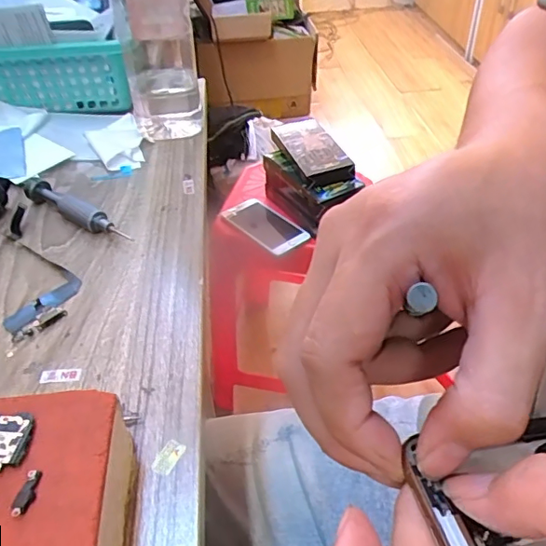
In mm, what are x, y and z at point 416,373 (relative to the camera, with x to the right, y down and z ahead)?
(57, 40, 209)

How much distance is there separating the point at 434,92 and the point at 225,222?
1782 mm

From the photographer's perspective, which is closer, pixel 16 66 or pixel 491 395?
pixel 491 395

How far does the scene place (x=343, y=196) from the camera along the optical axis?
2.685 ft

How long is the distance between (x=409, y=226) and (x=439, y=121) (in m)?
2.26

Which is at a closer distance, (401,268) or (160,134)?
(401,268)

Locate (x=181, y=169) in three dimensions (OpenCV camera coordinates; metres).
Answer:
(-0.075, -0.085, 0.432)

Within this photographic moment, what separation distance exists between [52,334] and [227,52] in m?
1.76

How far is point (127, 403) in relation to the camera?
0.846 feet

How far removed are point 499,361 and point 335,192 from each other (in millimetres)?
678

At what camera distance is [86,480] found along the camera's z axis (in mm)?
186

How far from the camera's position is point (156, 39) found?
1507mm

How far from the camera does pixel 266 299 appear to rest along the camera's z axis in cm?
134.7

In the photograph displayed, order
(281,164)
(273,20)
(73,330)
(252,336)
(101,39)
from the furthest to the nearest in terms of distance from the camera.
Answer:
(273,20), (252,336), (281,164), (101,39), (73,330)

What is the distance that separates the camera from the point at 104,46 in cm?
46.5

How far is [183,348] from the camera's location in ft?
0.93

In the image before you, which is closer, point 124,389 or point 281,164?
point 124,389

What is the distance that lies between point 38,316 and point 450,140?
2.20m

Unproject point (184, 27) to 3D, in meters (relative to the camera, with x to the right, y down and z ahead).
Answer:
(-0.259, -0.715, 1.529)

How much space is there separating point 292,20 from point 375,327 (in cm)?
249.6

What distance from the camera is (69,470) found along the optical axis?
0.19 metres

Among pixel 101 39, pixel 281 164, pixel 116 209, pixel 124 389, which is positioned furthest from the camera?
pixel 281 164

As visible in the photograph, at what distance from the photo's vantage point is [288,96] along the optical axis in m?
2.27
